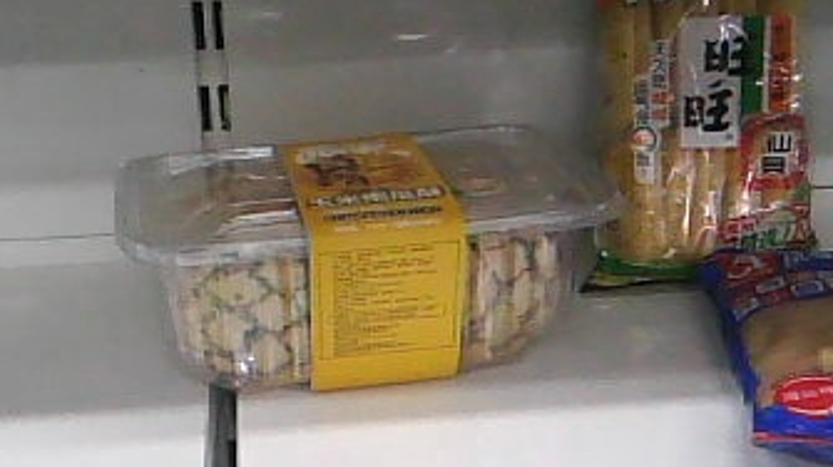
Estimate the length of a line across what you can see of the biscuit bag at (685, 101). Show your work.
Real size ≈ 10.5 cm
Endpoints: (605, 100), (801, 103)
Size in pixels = √((801 − 605)² + (103 − 100)²) = 196 px
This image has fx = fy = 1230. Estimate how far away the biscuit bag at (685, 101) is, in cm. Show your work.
Depth = focal length × real size ÷ size in pixels = 1230 × 10.5 ÷ 196 = 65.9 cm
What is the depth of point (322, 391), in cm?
60.3
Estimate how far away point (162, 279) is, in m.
0.57
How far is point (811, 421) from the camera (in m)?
0.50
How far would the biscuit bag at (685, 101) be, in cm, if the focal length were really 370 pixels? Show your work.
Depth = focal length × real size ÷ size in pixels = 370 × 10.5 ÷ 196 = 19.8 cm
